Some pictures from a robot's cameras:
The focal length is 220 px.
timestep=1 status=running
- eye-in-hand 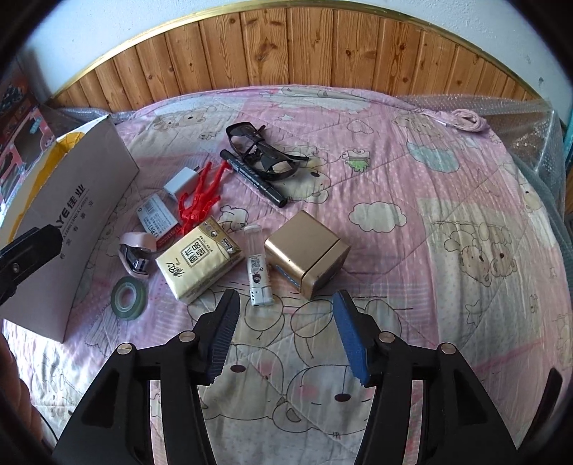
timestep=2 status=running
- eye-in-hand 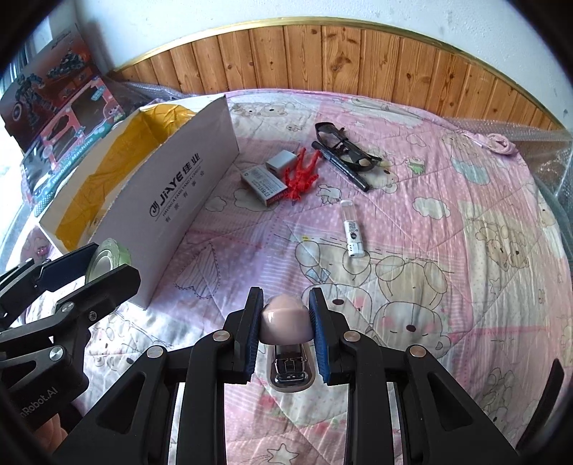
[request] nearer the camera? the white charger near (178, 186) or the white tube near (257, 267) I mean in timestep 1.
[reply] white tube
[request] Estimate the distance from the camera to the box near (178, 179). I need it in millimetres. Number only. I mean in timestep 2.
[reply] 249
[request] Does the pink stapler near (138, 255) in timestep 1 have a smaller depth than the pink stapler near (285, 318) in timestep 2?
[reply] no
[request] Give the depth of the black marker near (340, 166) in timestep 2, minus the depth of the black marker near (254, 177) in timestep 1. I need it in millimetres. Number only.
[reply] 70
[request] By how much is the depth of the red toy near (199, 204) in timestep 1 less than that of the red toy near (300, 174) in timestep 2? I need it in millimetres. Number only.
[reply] 75
